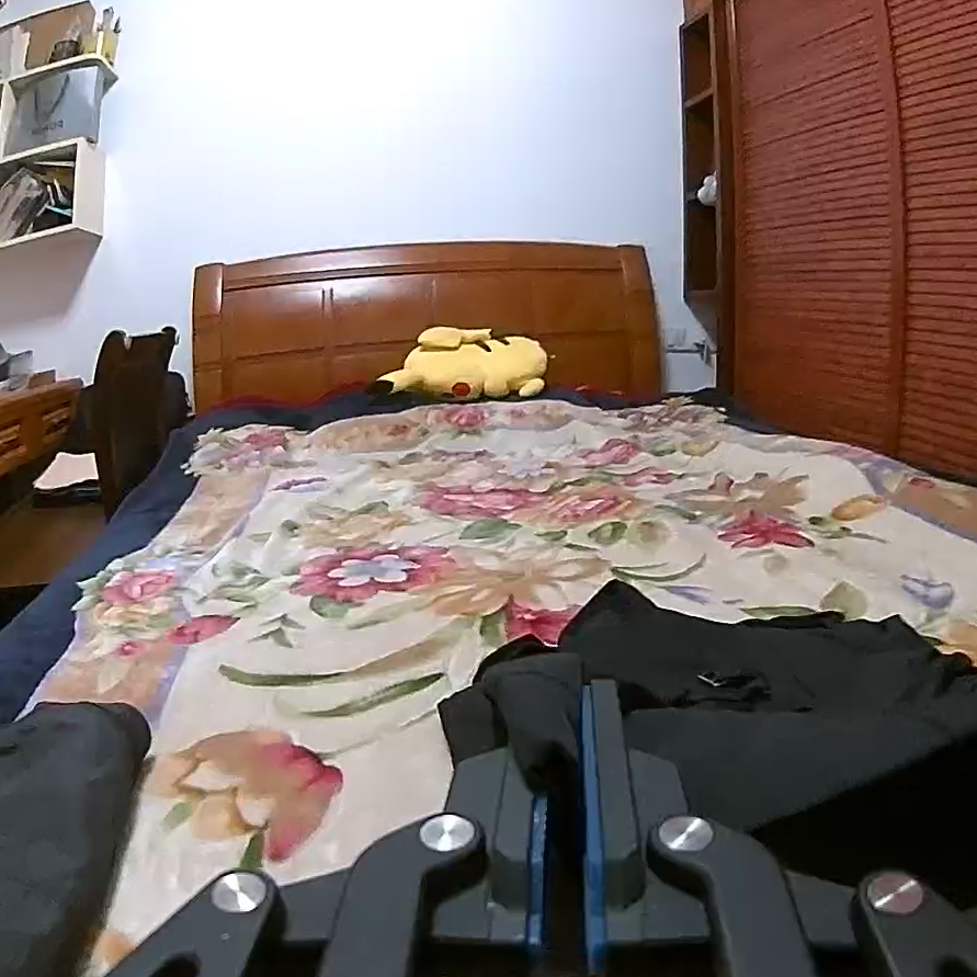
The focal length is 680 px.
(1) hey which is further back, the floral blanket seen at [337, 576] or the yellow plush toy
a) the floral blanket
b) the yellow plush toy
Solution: b
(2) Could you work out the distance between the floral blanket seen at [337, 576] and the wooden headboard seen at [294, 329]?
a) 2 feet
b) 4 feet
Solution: b
